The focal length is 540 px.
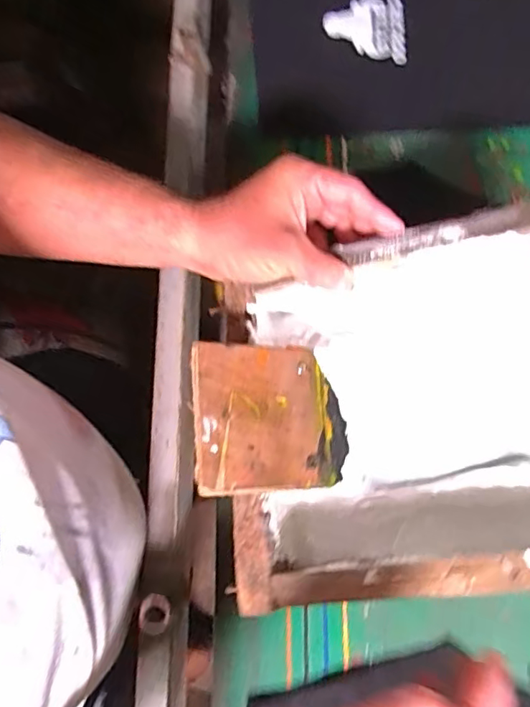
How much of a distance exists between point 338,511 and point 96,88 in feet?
5.16

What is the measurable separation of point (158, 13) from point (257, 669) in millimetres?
1734

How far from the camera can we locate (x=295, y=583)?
0.34 metres

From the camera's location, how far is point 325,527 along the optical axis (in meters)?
0.38

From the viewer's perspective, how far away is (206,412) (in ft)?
1.18

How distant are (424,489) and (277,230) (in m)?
0.21

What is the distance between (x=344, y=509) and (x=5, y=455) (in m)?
0.21

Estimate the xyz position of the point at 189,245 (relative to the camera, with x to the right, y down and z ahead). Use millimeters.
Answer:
(-49, -77, 399)

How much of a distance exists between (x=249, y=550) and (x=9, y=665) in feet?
0.47

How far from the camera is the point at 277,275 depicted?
1.272 feet

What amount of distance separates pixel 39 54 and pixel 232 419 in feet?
5.17

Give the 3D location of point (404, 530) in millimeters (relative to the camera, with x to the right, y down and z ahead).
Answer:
(99, 121, 362)

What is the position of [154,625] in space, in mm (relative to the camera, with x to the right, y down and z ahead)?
(-72, 190, 391)

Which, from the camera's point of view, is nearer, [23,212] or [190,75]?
[23,212]

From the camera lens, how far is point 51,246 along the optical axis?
43.1cm

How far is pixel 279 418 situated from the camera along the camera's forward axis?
14.78 inches

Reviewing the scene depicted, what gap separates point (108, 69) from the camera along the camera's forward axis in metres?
1.59

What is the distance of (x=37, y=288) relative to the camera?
3.705ft

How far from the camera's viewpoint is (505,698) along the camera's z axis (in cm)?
27.1
